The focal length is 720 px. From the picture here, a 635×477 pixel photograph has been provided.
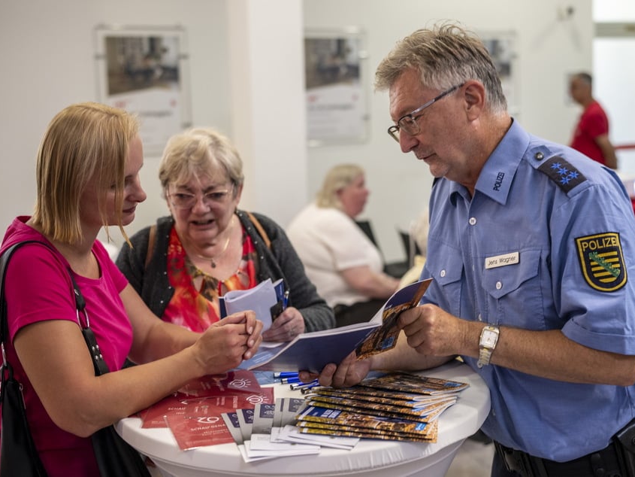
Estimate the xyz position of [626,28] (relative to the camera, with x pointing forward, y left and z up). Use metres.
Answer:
(7.87, -3.39, 2.29)

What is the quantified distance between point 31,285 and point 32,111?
4235 mm

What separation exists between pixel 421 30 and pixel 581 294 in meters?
0.74

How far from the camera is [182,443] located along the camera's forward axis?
140 cm

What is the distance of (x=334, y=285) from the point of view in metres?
4.32

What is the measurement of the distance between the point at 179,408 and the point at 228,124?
454cm

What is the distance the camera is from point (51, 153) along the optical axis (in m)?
1.56

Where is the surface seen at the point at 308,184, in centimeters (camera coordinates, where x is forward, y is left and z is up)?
(632, 8, 47)

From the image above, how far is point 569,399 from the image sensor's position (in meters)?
1.64

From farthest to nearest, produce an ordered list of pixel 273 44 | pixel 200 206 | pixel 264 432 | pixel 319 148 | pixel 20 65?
pixel 319 148
pixel 20 65
pixel 273 44
pixel 200 206
pixel 264 432

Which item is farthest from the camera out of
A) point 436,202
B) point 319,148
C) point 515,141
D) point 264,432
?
point 319,148

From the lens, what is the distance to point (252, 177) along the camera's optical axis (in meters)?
4.26

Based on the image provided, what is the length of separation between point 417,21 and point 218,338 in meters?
5.61

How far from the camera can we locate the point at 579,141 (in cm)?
679

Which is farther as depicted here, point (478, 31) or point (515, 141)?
point (478, 31)

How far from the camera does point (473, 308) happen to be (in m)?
1.81

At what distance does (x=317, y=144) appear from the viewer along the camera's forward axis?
633 centimetres

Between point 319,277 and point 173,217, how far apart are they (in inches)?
74.5

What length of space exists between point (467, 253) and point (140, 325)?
0.90m

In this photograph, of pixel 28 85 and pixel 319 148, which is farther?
pixel 319 148

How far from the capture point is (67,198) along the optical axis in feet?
5.12

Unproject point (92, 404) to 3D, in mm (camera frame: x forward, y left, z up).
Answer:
(1458, 453, -334)

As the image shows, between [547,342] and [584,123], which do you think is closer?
[547,342]
